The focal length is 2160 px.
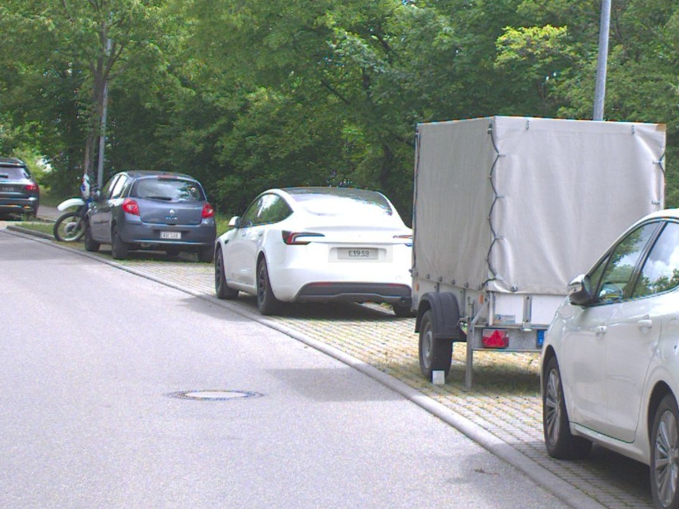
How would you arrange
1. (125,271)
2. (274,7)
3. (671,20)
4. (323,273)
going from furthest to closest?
(274,7), (125,271), (671,20), (323,273)

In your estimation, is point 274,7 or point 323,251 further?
point 274,7

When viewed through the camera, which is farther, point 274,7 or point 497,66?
point 274,7

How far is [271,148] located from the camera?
4993 centimetres

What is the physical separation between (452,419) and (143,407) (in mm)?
2274

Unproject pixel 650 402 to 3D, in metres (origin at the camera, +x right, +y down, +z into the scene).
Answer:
(1.50, 0.71, 10.38)

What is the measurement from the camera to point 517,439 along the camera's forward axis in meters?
13.5

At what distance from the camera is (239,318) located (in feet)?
80.6

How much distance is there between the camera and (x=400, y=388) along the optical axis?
16714 mm

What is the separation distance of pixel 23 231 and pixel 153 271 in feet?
42.2

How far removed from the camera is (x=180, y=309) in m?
25.7

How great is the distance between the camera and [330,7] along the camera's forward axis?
3653 cm

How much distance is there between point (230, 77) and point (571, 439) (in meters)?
31.2

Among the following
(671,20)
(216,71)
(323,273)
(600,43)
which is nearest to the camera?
(323,273)

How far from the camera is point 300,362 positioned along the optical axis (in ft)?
61.9

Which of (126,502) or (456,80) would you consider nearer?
(126,502)

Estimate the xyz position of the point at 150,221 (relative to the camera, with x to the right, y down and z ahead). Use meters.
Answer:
(-3.11, -0.53, 35.55)

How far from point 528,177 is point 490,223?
2.07ft

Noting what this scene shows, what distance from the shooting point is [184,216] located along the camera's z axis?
117 ft

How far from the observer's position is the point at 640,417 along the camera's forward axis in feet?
35.0

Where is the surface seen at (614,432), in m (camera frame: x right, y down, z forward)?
(1.44, 0.92, 11.26)

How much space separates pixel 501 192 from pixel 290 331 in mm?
6898

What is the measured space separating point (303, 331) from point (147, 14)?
2179 cm
